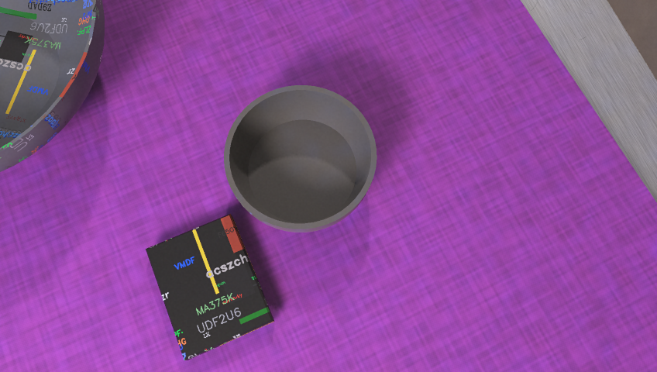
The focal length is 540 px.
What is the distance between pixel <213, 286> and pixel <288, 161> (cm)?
7.1 centimetres
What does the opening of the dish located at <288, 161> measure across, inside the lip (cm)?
6.5 centimetres
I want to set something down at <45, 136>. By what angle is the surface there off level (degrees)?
77 degrees
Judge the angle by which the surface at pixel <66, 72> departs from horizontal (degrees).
28 degrees
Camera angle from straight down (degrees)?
17 degrees
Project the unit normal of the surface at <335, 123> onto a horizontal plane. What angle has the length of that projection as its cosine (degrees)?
28 degrees
